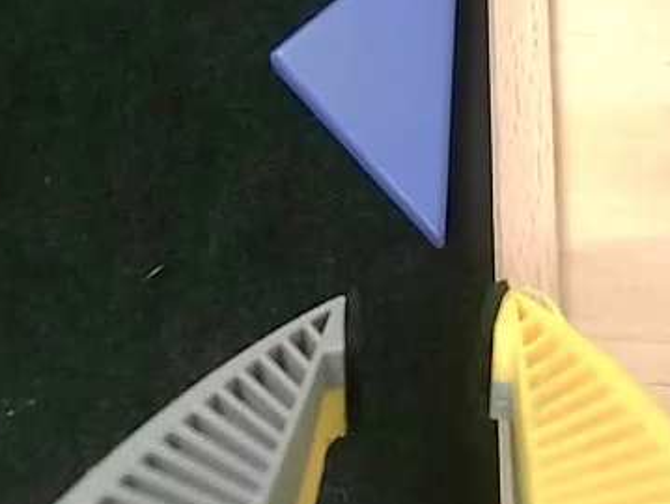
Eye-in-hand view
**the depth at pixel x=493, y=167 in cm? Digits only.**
15.8

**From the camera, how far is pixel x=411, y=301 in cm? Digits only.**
15.7

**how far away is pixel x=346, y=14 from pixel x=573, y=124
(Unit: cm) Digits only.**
4.8

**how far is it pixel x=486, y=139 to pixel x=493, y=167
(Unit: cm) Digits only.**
0.6

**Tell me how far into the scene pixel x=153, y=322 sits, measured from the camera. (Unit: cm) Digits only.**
15.8

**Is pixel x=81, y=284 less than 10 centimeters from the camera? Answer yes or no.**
no

